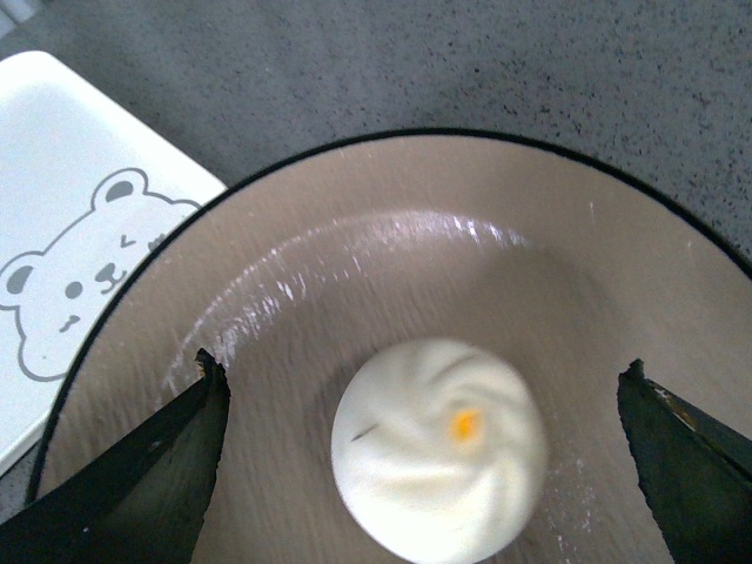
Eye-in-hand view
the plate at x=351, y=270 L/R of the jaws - Left
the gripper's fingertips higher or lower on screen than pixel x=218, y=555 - Higher
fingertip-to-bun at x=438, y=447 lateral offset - Right 0.6 centimeters
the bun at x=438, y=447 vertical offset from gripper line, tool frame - Down 1.9 centimeters
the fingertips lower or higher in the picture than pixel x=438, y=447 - Higher
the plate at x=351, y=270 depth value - 17.5 centimeters
